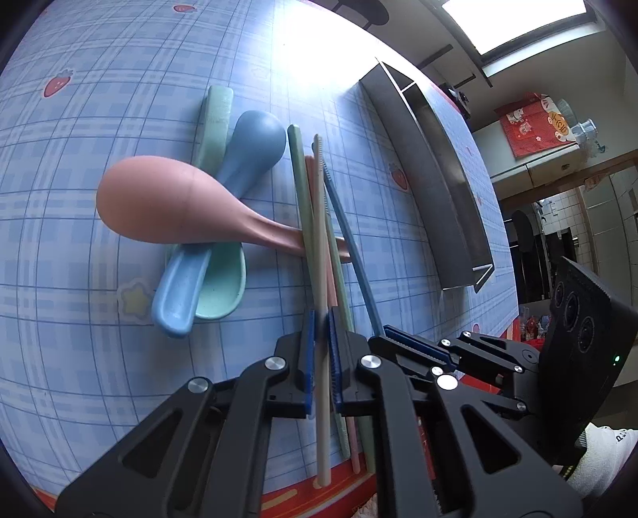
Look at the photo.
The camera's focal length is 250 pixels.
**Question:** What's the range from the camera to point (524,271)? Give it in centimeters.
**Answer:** approximately 262.6 cm

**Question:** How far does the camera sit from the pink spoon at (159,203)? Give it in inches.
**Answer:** approximately 2.8 in

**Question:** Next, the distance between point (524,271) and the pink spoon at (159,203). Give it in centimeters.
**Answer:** approximately 397.3 cm

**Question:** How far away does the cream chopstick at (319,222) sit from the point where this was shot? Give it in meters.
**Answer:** approximately 0.130 m

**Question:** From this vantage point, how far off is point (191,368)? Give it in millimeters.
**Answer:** approximately 97 mm

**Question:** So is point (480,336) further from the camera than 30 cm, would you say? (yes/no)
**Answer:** no

